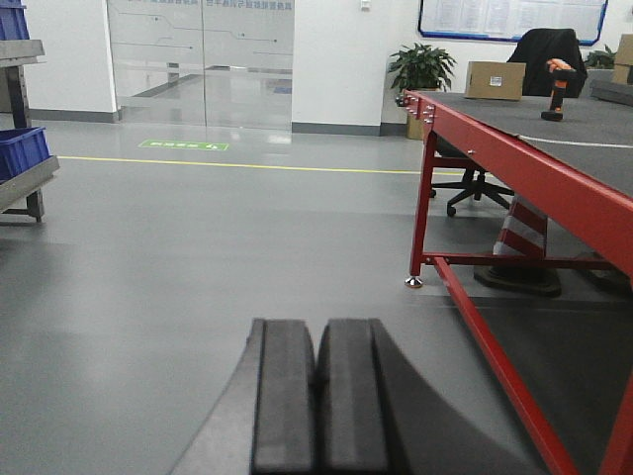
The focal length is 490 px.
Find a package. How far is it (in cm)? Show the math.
Position in the image: (491, 79)
Edge pixels: (467, 78), (522, 81)
Size in pixels = √((522 - 467)² + (81 - 78)²) = 55 px
Real size ≈ 24.0 cm
Distance from the camera = focal length · real size / size in pixels = 490 · 24.0 / 55 = 213.8 cm
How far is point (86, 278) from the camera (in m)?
2.039
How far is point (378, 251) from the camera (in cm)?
243.4
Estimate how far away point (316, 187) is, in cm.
340.0
